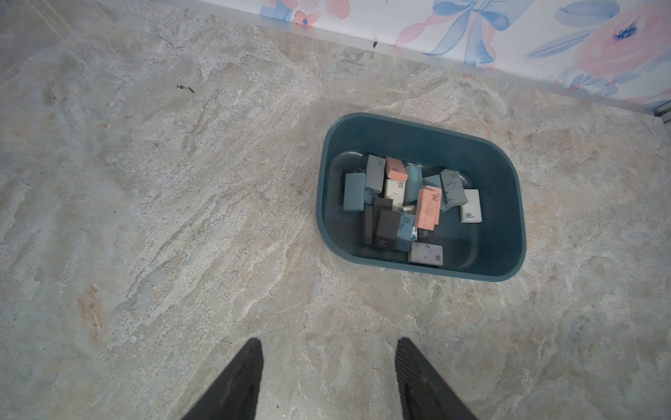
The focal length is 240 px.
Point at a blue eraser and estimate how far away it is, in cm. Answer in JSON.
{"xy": [355, 180], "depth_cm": 29.1}
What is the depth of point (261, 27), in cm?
35.9
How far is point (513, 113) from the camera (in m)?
0.408
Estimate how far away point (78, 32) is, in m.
0.308
